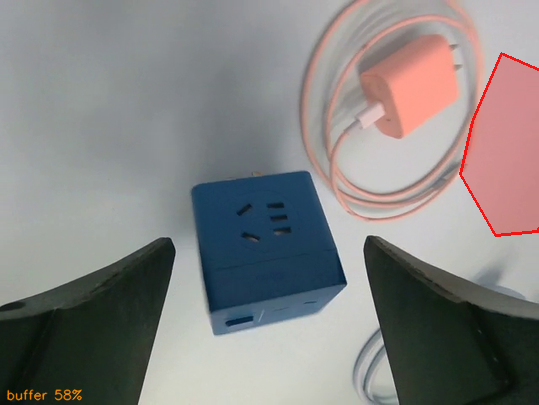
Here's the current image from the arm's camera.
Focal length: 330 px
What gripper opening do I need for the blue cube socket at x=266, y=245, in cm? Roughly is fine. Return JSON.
{"answer_cm": 5}
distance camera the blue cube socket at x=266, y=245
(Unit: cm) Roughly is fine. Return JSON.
{"answer_cm": 13}
